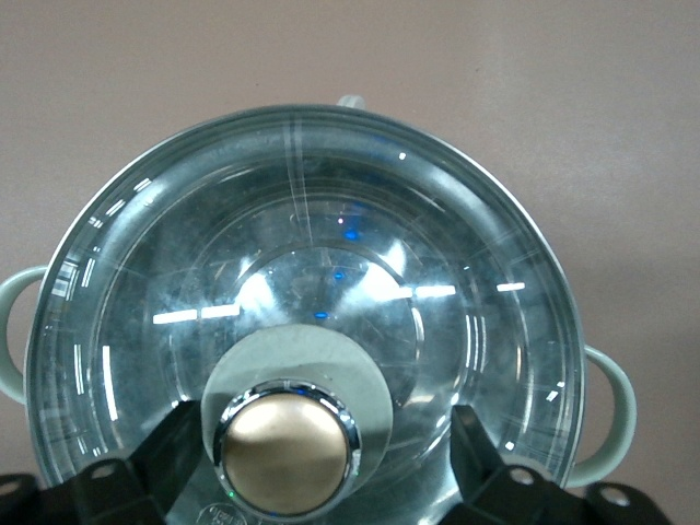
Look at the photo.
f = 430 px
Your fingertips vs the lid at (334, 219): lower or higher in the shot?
The fingertips are lower in the shot.
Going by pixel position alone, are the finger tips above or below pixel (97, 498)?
The finger tips appear above pixel (97, 498) in the picture.
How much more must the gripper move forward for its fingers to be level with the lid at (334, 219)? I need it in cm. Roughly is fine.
Around 3 centimetres to go.
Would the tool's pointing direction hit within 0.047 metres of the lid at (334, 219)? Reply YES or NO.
NO
